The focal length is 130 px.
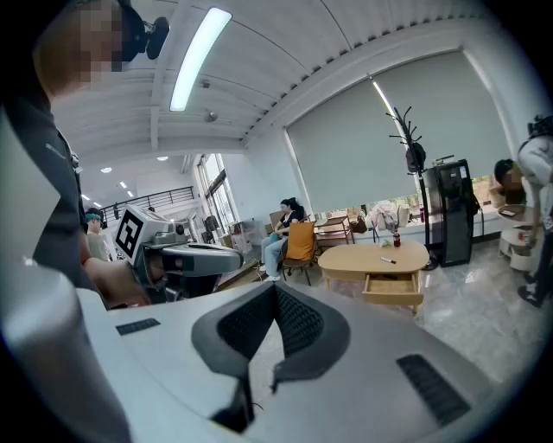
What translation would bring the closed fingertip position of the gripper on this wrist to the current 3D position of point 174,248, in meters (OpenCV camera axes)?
(-0.131, -0.013, 0.042)

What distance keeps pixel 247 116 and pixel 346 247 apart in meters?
2.753

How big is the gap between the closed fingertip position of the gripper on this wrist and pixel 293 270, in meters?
2.263

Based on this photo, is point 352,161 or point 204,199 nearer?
point 352,161

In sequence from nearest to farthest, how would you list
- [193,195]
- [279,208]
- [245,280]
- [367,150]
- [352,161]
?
1. [367,150]
2. [352,161]
3. [245,280]
4. [279,208]
5. [193,195]

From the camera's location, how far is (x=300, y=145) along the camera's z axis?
2251mm

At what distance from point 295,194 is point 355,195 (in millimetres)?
1023

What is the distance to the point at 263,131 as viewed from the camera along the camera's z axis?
2427 millimetres

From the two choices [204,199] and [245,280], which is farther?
[204,199]

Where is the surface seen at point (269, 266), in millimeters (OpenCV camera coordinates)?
(-126, 749, 1960)

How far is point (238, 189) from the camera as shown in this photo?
11.936 feet

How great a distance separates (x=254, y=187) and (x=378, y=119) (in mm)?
2741

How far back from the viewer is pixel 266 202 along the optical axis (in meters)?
2.958

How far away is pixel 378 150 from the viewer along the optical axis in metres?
1.442

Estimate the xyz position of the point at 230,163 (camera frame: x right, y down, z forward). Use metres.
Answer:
(-1.398, -1.634, 3.604)

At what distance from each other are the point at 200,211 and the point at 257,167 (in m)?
4.384

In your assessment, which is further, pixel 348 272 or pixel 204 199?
pixel 204 199

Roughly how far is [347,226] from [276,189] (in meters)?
1.543

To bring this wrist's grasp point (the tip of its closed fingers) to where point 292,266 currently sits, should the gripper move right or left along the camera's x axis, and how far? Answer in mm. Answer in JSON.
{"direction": "right", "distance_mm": 186}

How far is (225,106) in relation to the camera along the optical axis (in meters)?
1.664

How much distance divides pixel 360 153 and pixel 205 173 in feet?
19.967

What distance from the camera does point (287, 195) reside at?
250.0cm

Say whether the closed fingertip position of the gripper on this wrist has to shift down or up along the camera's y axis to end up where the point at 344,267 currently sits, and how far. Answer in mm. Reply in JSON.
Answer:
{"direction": "down", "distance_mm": 363}

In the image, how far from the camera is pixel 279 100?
188.6cm

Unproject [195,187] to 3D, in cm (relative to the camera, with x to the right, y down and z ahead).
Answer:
(-395.7, -152.8, 566.0)

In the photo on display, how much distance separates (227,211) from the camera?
5030 millimetres

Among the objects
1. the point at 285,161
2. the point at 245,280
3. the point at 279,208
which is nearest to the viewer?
the point at 245,280
